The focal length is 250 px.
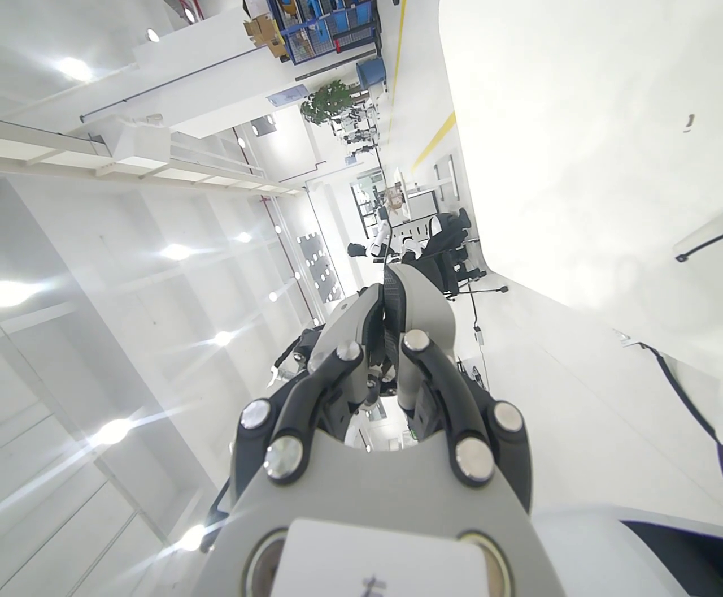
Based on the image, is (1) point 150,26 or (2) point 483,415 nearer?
(2) point 483,415

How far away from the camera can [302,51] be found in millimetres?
4097

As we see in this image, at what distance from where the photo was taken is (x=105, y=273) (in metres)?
3.572

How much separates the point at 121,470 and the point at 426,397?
16.385 feet

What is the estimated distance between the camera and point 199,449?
3789 mm

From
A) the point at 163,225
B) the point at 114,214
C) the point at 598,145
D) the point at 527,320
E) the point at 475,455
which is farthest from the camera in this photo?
the point at 163,225

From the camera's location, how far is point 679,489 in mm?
1082

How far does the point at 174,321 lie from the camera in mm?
4142

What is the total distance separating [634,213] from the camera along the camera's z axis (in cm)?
24.3

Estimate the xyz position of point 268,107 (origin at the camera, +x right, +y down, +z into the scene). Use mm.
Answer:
(-2120, -3163, 4631)

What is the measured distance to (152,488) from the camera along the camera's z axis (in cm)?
330.0

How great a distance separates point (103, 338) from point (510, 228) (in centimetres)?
496.1

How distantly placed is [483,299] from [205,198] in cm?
602.8

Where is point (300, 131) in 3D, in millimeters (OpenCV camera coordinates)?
(-2178, -3900, 6634)

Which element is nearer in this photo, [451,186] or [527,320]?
[527,320]

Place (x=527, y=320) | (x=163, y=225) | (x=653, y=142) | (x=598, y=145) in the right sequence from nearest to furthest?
(x=653, y=142), (x=598, y=145), (x=527, y=320), (x=163, y=225)

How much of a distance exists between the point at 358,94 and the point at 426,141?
9.182 feet

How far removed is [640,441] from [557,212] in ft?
5.326

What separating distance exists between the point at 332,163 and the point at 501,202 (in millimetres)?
7289

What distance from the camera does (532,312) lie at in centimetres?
197.9

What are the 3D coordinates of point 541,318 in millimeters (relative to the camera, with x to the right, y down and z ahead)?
(1174, 292, 1855)

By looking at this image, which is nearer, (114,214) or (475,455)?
(475,455)

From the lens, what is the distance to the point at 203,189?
18.317 ft
